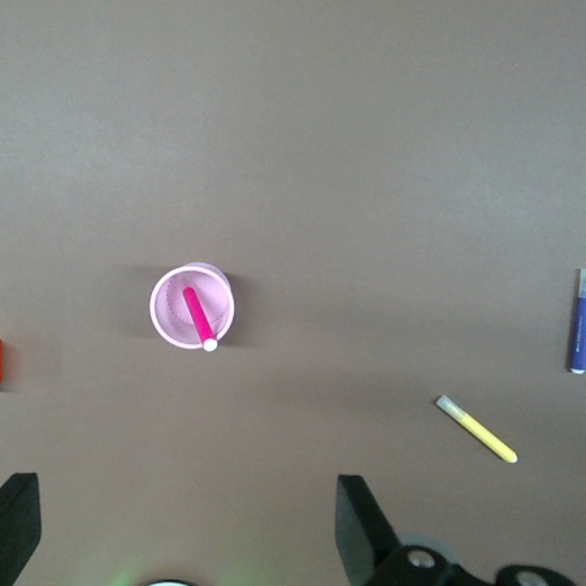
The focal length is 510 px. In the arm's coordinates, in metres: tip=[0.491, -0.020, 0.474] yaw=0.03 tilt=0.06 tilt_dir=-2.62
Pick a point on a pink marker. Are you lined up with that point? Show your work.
Pink marker: at (204, 330)
Spot straight below the gripper: (232, 322)
Offset right in the picture ≈ -0.027 m
Offset up in the picture ≈ 0.004 m
Picture right, in the arm's axes = (cos(yaw), sin(yaw)) = (cos(0.03), sin(0.03)) = (1.000, 0.030)
Picture up, in the arm's axes = (-sin(yaw), cos(yaw)) = (-0.030, 1.000)
Move = offset right * picture right + offset up * picture up = -0.027 * (1.000, 0.030) + 0.004 * (-0.030, 1.000) = (-0.027, 0.003) m
Goal = tip + move = (0.491, -0.020) + (-0.027, 0.003) = (0.464, -0.017) m
Length of the move = sqrt((-0.027)^2 + 0.003^2) = 0.027 m
Lined up (within 0.02 m)? 0.027 >= 0.02, so no
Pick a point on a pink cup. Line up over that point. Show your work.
Pink cup: at (172, 318)
Spot straight below the gripper: (232, 322)
Offset right in the picture ≈ -0.072 m
Offset up in the picture ≈ 0.009 m
Picture right, in the arm's axes = (cos(yaw), sin(yaw)) = (cos(0.03), sin(0.03)) = (1.000, 0.030)
Picture up, in the arm's axes = (-sin(yaw), cos(yaw)) = (-0.030, 1.000)
Move = offset right * picture right + offset up * picture up = -0.072 * (1.000, 0.030) + 0.009 * (-0.030, 1.000) = (-0.072, 0.007) m
Goal = tip + move = (0.491, -0.020) + (-0.072, 0.007) = (0.419, -0.013) m
Length of the move = sqrt((-0.072)^2 + 0.007^2) = 0.072 m
Already lined up (within 0.02 m)? 0.072 >= 0.02, so no
